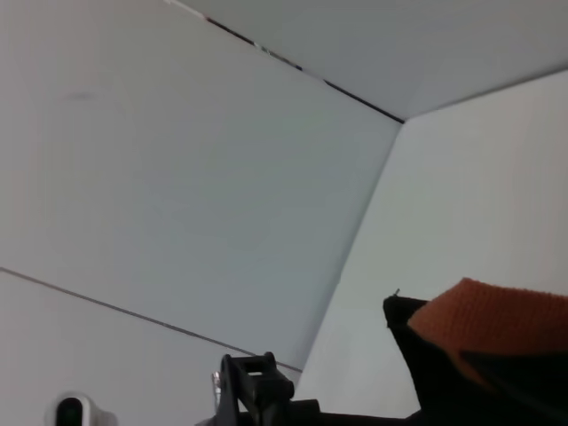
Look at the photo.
Are the camera and the point at 372,197 separated by more than 110 cm?
(a) Yes (b) No
b
I need to know which of the point at 192,367 and the point at 369,357 is farther from the camera.
(a) the point at 192,367 (b) the point at 369,357
a
i need the depth for the point at 202,170
(a) 40.7 cm (b) 76.3 cm
b
Tell me how far into the scene the point at 10,370 sits, measured from the camera.
(a) 109.7 cm (b) 44.4 cm (c) 28.2 cm (d) 69.8 cm
d
How far is the point at 202,170 to the point at 369,357?
(a) 34.3 cm (b) 138.5 cm (c) 278.3 cm (d) 68.9 cm
a
Along the viewing direction, how far away is the point at 91,197?
(a) 147.9 cm (b) 71.9 cm (c) 103.1 cm (d) 50.2 cm
b
